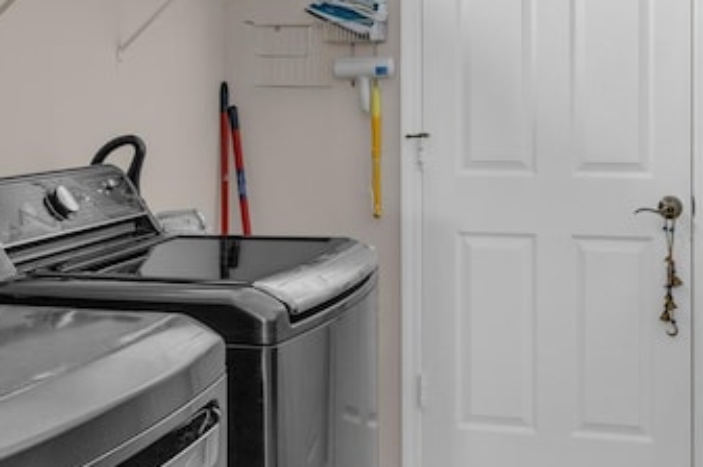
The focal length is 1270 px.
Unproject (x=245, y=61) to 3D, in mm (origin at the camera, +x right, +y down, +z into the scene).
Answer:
(-336, -543, 3975)

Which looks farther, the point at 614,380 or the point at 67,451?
the point at 614,380

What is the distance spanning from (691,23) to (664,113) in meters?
0.27

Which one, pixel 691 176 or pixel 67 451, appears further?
pixel 691 176

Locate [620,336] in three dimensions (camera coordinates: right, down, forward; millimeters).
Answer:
(790, 302, 3776)

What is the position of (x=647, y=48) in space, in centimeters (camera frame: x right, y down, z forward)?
(86, -54, 369)

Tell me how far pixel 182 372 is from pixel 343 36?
2.40m

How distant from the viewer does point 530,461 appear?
388 cm

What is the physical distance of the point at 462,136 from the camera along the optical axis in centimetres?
385

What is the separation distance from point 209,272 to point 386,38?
184 centimetres

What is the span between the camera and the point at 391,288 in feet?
12.9

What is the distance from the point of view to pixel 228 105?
13.0 feet

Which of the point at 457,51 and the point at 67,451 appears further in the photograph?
the point at 457,51

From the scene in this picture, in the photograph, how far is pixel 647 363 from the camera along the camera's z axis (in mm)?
3763

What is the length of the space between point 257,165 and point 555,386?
1137mm

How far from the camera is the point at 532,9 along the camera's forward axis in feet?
12.3

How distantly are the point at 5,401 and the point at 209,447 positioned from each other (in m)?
0.43

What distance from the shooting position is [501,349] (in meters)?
3.87

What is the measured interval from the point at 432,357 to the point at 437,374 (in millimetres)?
52

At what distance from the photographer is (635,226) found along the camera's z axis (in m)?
3.74

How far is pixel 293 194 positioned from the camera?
398 cm
